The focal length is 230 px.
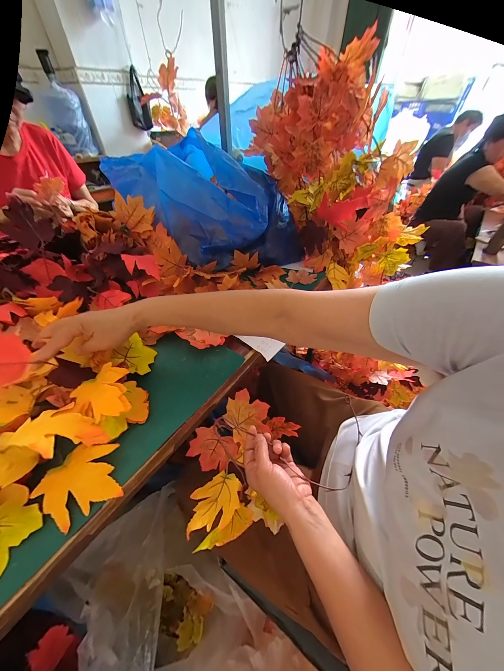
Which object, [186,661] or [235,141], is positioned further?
[235,141]

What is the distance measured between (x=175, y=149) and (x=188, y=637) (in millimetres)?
1288

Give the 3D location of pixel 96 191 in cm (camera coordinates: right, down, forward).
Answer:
(-139.5, -129.5, 206.2)

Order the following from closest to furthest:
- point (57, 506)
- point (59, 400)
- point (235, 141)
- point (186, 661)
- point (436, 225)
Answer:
point (57, 506) < point (59, 400) < point (186, 661) < point (235, 141) < point (436, 225)

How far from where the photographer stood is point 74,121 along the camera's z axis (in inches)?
72.67

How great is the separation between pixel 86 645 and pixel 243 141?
3.991ft

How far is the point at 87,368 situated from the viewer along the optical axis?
1.194 feet

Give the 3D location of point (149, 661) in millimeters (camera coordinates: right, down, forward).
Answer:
(-157, 500, 351)

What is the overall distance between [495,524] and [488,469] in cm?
4.1

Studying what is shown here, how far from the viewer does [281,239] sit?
24.32 inches

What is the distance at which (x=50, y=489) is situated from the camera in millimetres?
268

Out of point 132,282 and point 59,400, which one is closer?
point 59,400

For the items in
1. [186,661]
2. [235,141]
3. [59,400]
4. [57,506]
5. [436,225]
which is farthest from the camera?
[436,225]

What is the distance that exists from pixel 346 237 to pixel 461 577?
0.602m

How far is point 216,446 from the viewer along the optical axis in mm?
408

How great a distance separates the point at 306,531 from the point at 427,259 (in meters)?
2.722

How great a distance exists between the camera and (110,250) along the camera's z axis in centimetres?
52.6

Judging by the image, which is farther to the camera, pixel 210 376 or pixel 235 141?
pixel 235 141

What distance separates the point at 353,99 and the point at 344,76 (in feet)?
0.267

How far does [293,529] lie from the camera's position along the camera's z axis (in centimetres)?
28.7

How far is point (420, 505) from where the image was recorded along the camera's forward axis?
230mm

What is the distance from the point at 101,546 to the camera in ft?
1.601

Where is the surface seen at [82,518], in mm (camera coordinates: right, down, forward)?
(-194, 209, 262)
